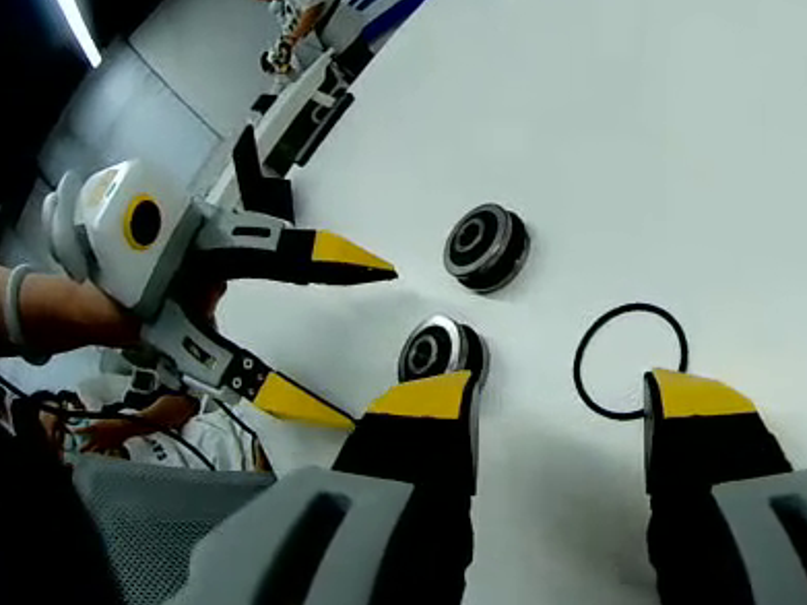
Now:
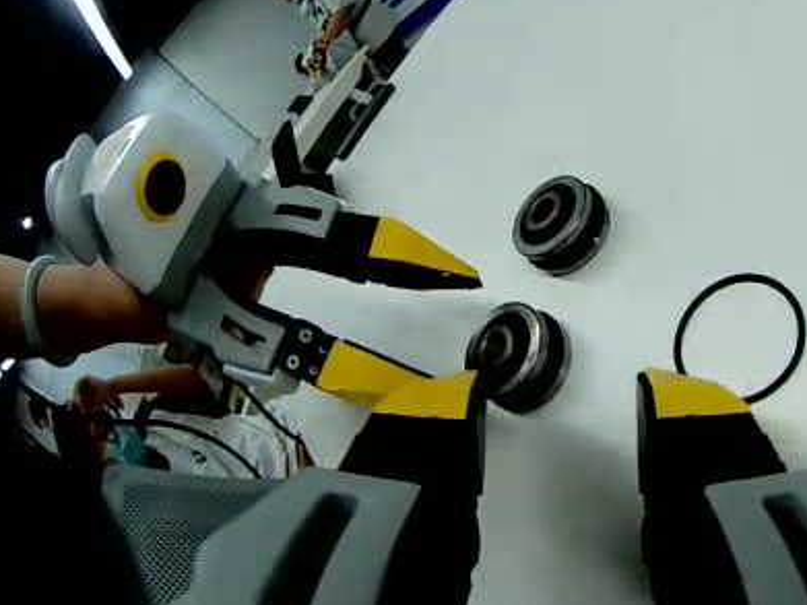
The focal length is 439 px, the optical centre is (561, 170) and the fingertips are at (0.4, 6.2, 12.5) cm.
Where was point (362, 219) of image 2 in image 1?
[305, 233]
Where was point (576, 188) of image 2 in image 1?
[499, 215]
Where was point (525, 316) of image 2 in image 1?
[448, 329]
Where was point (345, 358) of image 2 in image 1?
[277, 385]
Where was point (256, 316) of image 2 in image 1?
[210, 341]
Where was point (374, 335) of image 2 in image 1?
[305, 358]
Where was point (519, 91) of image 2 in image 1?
[463, 115]
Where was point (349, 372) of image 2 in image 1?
[279, 397]
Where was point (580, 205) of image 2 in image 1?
[502, 230]
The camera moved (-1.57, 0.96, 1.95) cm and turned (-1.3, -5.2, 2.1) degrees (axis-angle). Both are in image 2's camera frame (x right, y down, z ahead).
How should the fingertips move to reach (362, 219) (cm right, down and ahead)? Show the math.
Match in image 1: (305, 233)
Lens distortion: too large to triangulate
Depth ≈ 17.2 cm
Right of the camera ≈ -8.4 cm
Down from the camera ≈ 2.1 cm
Offset = (right, down, depth) − fingertips = (-8.4, 2.1, 17.2) − (0.4, 6.2, 12.5) = (-8.8, -4.1, 4.7) cm
Between the fingers? no
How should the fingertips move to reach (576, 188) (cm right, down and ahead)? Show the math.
Match in image 1: (499, 215)
Lens distortion: small
Without the rotation = (499, 215) rotated by (1.3, 5.2, -2.1) degrees = (541, 206)
Disparity in x = 541 − 576 = -35 px
Pixels from centre = 541 − 561 = -20 px
Depth = (focal length × move right − pixels from centre × move ahead) ÷ disparity = (439 × (-1.57) − (-20) × 1.95) ÷ (-35) = (-689.23 − (-39)) ÷ (-35) = -650.23 ÷ (-35) = 18.6 cm
Right of the camera = (x − centre x) × depth ÷ focal length = (576 − 561) × 18.6 ÷ 439 = 0.6 cm
Down from the camera = (y − centre y) × depth ÷ focal length = (188 − 170) × 18.6 ÷ 439 = 0.8 cm
Offset = (right, down, depth) − fingertips = (0.6, 0.8, 18.6) − (0.4, 6.2, 12.5) = (0.2, -5.4, 6.1) cm
Between the fingers? no
